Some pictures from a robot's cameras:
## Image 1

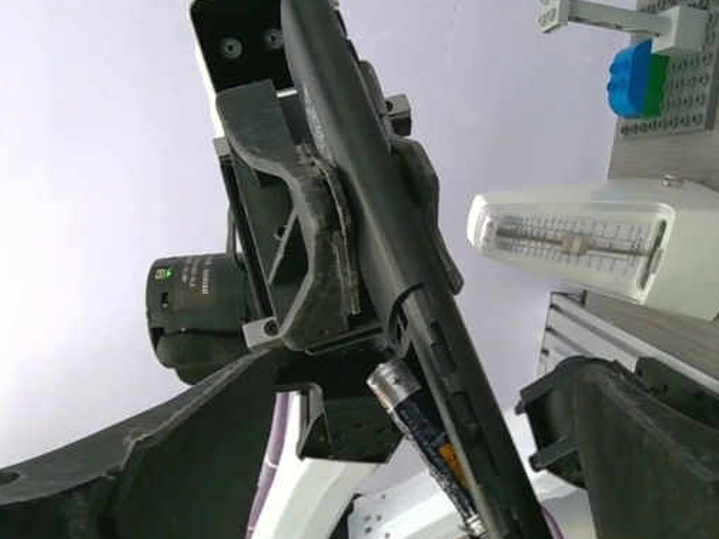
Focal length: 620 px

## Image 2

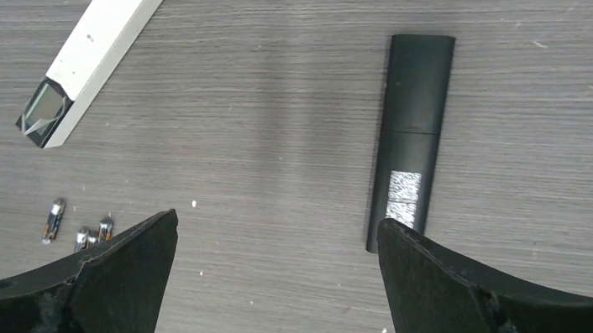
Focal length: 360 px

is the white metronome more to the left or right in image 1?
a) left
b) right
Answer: b
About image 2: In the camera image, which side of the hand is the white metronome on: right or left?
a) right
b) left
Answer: b
